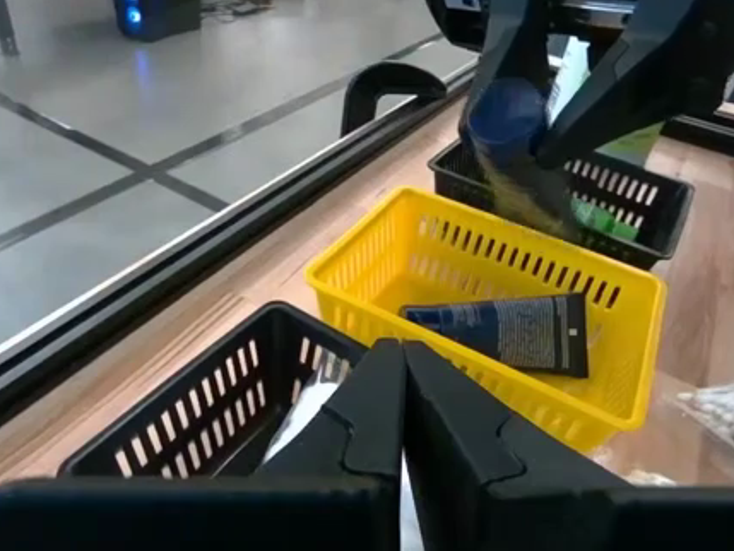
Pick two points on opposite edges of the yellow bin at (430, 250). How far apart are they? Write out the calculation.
Real size ≈ 15.5 cm
Edges: (351, 231), (650, 379)
Apparent size = √((650 − 351)² + (379 − 231)²) = 334 px
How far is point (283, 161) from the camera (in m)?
2.212
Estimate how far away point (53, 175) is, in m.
1.986
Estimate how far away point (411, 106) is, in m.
0.538
